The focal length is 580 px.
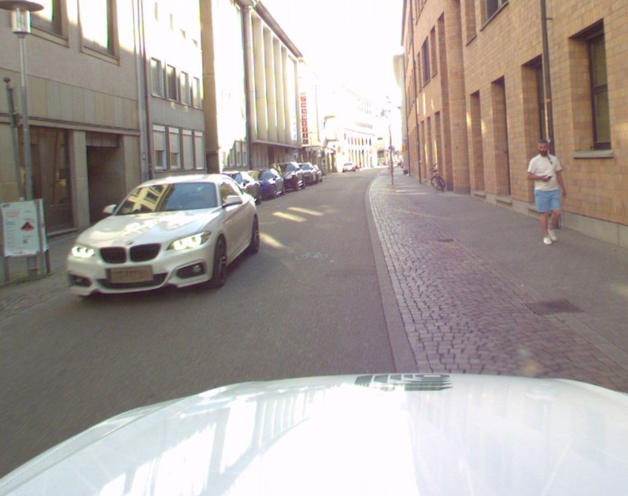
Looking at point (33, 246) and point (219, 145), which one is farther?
point (219, 145)

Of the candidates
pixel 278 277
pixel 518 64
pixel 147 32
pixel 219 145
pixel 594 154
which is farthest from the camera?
pixel 219 145

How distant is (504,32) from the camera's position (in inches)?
531

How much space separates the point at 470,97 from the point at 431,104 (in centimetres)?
843

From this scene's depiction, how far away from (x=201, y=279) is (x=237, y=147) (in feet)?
88.8

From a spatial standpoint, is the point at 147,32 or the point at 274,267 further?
the point at 147,32

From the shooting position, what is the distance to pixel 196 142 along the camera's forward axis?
86.0ft

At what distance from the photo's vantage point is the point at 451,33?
20541 mm

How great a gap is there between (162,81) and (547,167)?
16.8m

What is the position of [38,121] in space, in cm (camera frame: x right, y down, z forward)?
(-632, -302, 1435)

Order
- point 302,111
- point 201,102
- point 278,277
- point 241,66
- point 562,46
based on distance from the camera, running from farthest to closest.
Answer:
1. point 302,111
2. point 241,66
3. point 201,102
4. point 562,46
5. point 278,277

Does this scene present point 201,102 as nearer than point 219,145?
Yes

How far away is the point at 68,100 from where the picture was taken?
15.6m

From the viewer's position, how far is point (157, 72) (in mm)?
22071

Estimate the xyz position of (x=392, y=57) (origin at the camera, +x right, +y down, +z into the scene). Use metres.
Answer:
(9.60, -22.53, 66.80)

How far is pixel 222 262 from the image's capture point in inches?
305

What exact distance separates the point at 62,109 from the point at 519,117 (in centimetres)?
1143

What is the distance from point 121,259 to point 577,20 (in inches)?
312

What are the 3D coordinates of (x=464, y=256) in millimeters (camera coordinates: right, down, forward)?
(2408, 119, 9032)

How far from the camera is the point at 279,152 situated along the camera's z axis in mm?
49268

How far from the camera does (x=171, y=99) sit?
23.2m

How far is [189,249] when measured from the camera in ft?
24.2

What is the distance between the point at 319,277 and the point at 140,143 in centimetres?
1397
